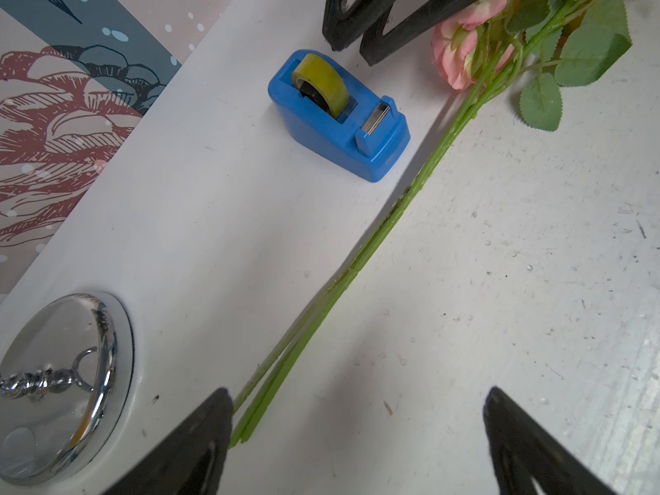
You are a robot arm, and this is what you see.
- Estimate the distance from the camera to pixel [103, 456]. I need it in centimetres. Reply in plain English.
- Pixel [103, 456] sits about 24.7 cm away.
- What distance separates pixel [41, 435] from the camera? I need it in centimetres. Reply in plain English.
- I'd say 25.0 cm.
- Which of the two, pixel [325, 173] or pixel [519, 269], is further from the camera? Reply in plain English.
- I think pixel [325, 173].
- Is pixel [142, 317] set back farther from the camera than pixel [312, 412]? (Y/N)
- Y.
- Check: pixel [618, 251] nearer than 9 cm to camera? (Y/N)
- N.
